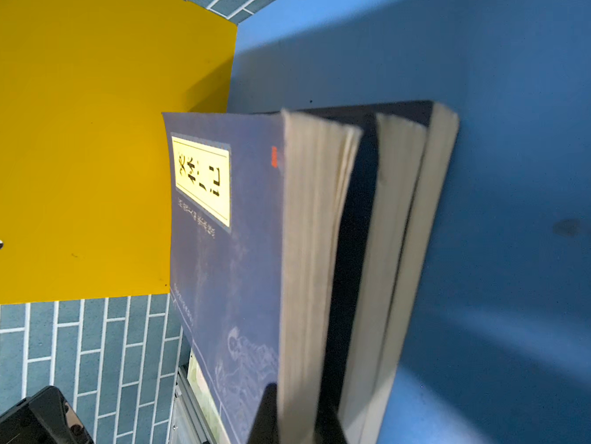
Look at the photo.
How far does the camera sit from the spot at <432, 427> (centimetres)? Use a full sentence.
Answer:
The camera sees the spot at <432, 427> at a depth of 9.5 centimetres.
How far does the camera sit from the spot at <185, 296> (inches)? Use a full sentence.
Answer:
The spot at <185, 296> sits 7.8 inches from the camera.
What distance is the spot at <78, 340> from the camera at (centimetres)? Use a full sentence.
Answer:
The distance between the lens and the spot at <78, 340> is 59.7 centimetres.
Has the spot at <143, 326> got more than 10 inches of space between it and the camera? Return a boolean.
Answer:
true
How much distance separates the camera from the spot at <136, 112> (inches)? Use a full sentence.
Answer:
The estimated depth of the spot at <136, 112> from the camera is 8.0 inches.
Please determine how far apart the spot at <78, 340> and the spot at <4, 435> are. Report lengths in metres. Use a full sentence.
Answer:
In the real scene, the spot at <78, 340> and the spot at <4, 435> are separated by 0.441 metres, point to point.
